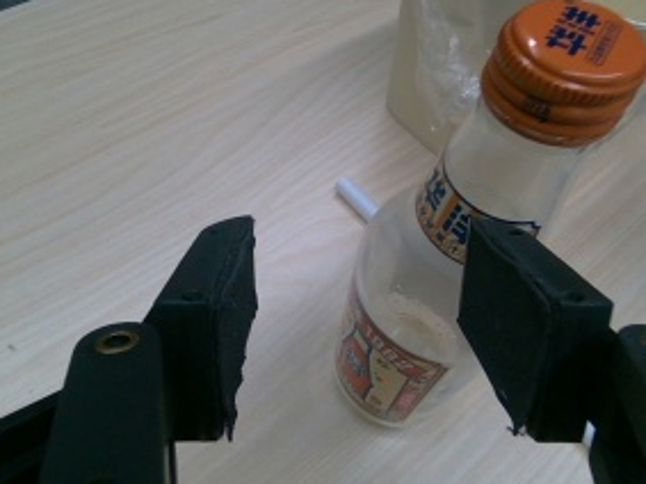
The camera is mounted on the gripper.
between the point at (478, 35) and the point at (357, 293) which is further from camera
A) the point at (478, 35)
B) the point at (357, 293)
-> A)
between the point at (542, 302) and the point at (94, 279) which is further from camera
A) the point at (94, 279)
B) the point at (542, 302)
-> A)
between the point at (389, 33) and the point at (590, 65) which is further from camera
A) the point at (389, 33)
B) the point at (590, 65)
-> A)
